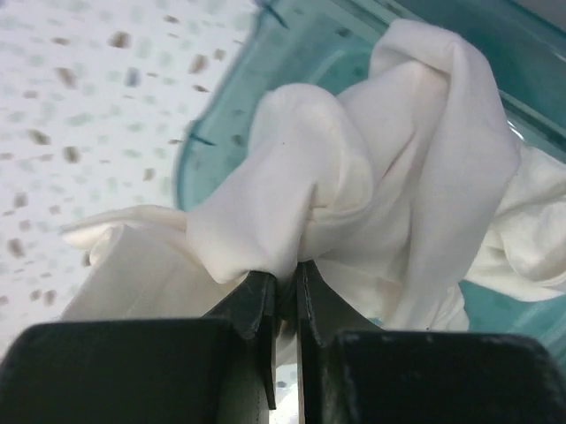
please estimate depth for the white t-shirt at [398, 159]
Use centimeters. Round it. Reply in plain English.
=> Measured from the camera, the white t-shirt at [398, 159] is 15 cm away.
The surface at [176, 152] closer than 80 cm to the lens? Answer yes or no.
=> Yes.
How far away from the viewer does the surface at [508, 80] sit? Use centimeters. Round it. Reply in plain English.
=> From the viewpoint of this photo, the surface at [508, 80] is 25 cm away.
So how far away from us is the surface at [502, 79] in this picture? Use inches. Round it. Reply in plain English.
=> From where the picture was taken, the surface at [502, 79] is about 10 in away.
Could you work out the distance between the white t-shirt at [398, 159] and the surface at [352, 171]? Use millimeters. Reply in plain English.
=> From the white t-shirt at [398, 159] to the surface at [352, 171] it is 33 mm.
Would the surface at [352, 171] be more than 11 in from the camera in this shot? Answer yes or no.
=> No.
